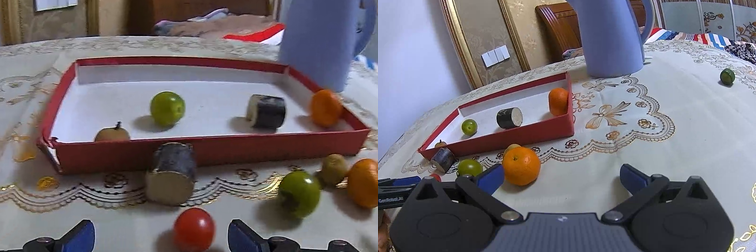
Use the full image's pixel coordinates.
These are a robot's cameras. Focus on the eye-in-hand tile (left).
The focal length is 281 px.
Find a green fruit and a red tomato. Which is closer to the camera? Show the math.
Green fruit: pixel (167, 108), depth: about 26.2 cm
Red tomato: pixel (194, 230), depth: about 15.4 cm
Depths: 15.4 < 26.2
Answer: red tomato
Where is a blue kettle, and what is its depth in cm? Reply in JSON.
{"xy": [320, 25], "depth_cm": 38.9}
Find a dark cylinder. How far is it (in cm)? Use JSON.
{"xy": [171, 179], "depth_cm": 18.0}
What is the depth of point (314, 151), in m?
0.242
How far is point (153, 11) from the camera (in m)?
1.114
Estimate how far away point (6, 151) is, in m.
0.225
